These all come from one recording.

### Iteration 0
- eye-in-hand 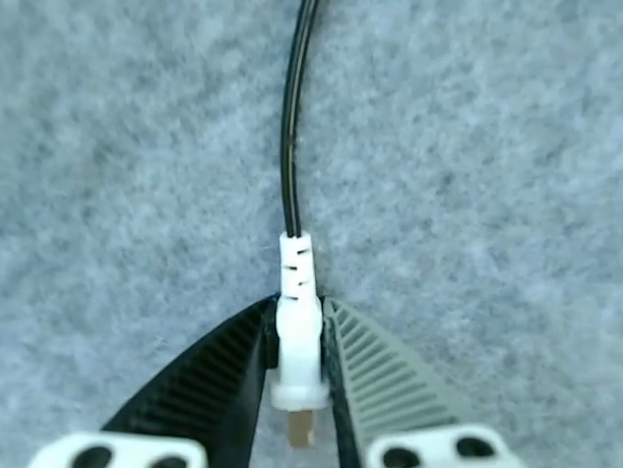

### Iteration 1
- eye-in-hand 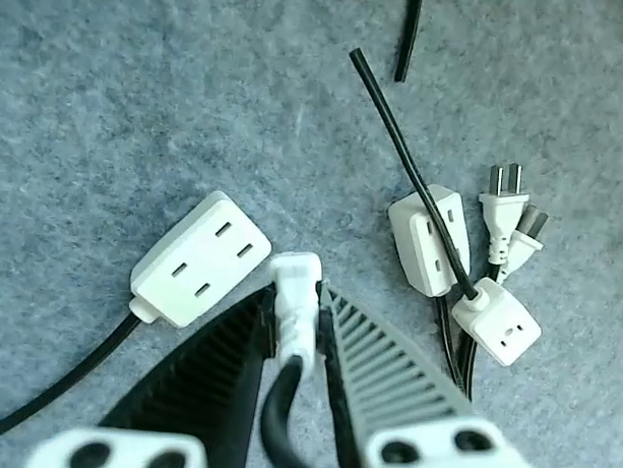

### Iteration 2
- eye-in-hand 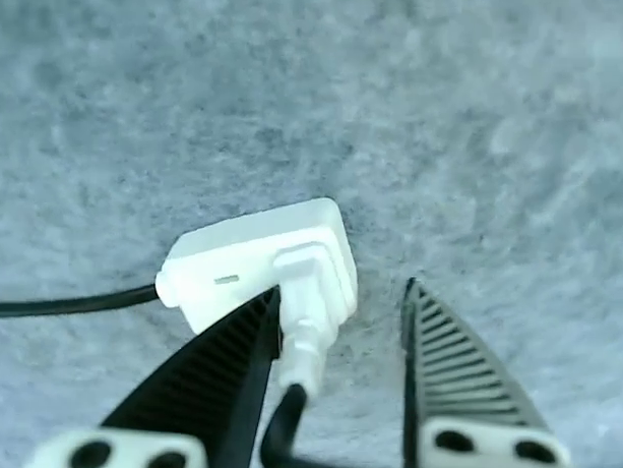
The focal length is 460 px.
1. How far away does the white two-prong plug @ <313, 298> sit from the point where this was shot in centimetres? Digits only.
10.9
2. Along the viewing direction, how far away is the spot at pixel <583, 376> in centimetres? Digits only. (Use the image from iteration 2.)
16.1
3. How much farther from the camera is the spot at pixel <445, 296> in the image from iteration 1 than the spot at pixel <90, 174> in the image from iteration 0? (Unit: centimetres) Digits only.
15.8
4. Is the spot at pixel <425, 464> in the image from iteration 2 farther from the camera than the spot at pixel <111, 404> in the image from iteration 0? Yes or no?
No.
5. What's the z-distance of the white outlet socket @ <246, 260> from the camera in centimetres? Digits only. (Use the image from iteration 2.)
11.8
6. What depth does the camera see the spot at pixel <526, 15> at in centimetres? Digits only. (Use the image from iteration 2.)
8.6
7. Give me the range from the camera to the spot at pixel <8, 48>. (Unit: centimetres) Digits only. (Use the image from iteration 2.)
9.8
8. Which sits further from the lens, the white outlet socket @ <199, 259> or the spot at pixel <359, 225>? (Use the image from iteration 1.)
spot at pixel <359, 225>
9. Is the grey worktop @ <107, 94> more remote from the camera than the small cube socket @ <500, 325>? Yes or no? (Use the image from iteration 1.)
No.
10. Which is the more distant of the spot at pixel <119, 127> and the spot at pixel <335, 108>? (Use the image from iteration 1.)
spot at pixel <335, 108>
